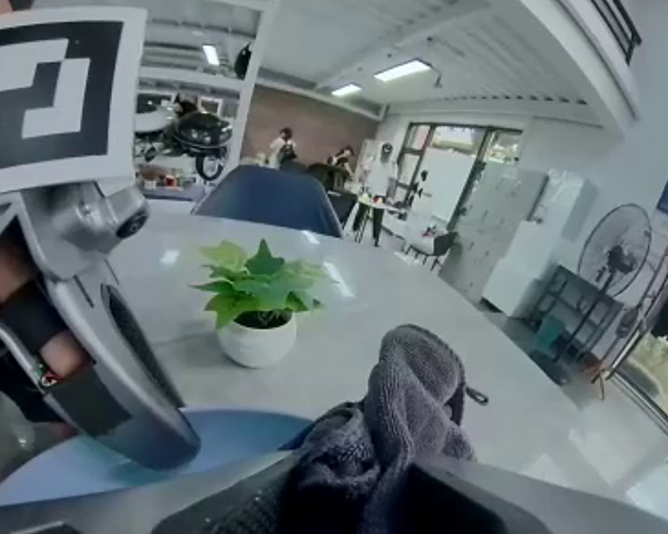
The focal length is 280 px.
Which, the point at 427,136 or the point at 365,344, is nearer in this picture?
the point at 365,344

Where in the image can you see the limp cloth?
(394, 405)

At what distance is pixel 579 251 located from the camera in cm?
236.0

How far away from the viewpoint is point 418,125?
5.61 m

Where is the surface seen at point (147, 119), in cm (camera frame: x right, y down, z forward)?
(-93.5, -77.0, 121.6)

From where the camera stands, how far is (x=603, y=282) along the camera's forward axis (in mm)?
2010

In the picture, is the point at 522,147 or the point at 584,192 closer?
the point at 584,192

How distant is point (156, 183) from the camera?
2083mm

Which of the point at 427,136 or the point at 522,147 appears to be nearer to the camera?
the point at 522,147

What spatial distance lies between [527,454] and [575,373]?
266.8 centimetres

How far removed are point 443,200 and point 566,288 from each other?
289.7 centimetres

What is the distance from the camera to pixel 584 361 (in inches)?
77.92

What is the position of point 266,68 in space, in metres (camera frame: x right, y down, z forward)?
(-1.349, -3.923, 4.949)

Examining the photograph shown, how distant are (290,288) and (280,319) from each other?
0.05 meters

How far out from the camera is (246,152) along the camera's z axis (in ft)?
17.50

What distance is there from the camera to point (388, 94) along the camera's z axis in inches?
209.74

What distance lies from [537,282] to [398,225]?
2.73 m

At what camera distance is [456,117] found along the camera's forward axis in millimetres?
4460
